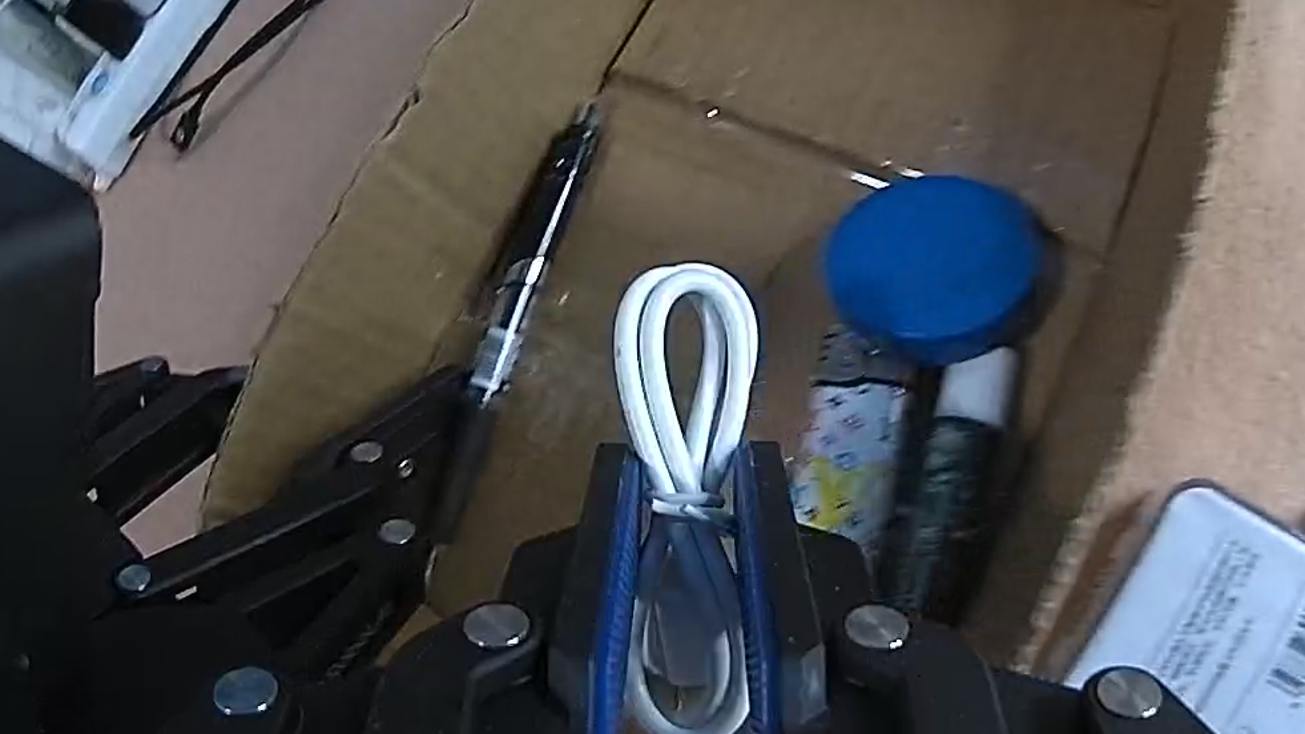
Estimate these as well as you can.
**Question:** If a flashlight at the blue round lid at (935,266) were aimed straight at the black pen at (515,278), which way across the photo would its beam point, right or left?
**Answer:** left

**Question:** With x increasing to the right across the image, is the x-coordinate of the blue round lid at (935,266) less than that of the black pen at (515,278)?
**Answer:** no

